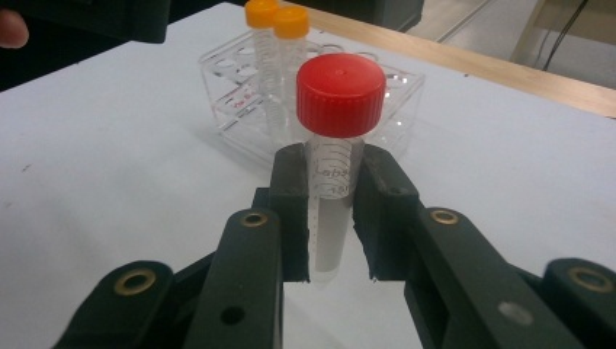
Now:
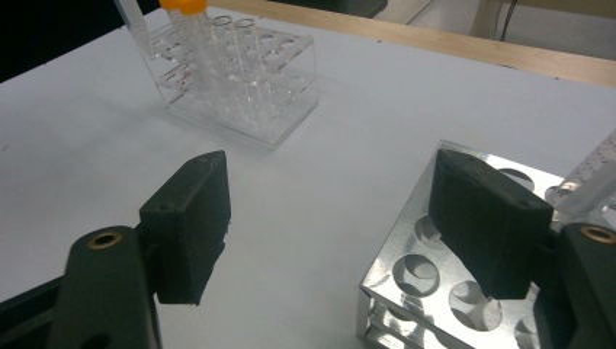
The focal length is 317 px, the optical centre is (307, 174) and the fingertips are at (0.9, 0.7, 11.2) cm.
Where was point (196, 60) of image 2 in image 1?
[276, 90]
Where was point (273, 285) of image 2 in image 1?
out of view
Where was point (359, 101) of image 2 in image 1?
[457, 152]
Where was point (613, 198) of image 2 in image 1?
out of view
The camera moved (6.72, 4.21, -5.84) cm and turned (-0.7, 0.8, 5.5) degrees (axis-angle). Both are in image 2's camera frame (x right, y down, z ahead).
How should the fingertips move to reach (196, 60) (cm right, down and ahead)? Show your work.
Same point in image 1: (276, 90)
Lens distortion: small
Without the rotation = (276, 90) rotated by (0.7, -0.8, -5.5) degrees = (263, 89)
Parallax in x = 263 - 196 = 67 px
Pixels from centre = 263 - 307 = -44 px
Depth = (focal length · move right - pixels from centre · move ahead) / parallax = (317 · 6.72 - (-44) · (-5.84)) / 67 = (2130.24 - 256.96) / 67 = 1873.28 / 67 = 28.0 cm
Right of the camera = (x - centre x) · depth / focal length = (196 - 307) · 28.0 / 317 = -9.8 cm
Down from the camera = (y - centre y) · depth / focal length = (60 - 174) · 28.0 / 317 = -10.1 cm
From the fingertips = (right, down, depth) - fingertips = (-9.8, -10.1, 28.0) - (0.9, 0.7, 11.2) = (-10.7, -10.8, 16.8) cm
Is that point where the fingertips would close? no
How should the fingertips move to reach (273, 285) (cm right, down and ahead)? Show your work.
Same point in image 1: out of view, so can't triangulate
Estimated depth ≈ 20.7 cm
Right of the camera = (x - centre x) · depth / focal length = (273 - 307) · 20.7 / 317 = -2.2 cm
Down from the camera = (y - centre y) · depth / focal length = (285 - 174) · 20.7 / 317 = 7.2 cm
From the fingertips = (right, down, depth) - fingertips = (-2.2, 7.2, 20.7) - (0.9, 0.7, 11.2) = (-3.1, 6.5, 9.5) cm
Is that point where the fingertips would close? no
